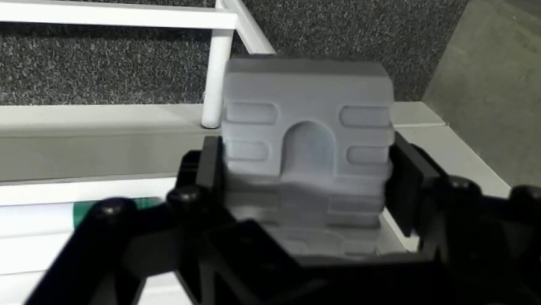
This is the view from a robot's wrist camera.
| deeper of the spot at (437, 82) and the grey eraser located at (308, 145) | The spot at (437, 82) |
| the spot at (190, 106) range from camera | 972 mm |
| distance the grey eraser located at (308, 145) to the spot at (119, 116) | 823 mm |
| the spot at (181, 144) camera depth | 869 mm |
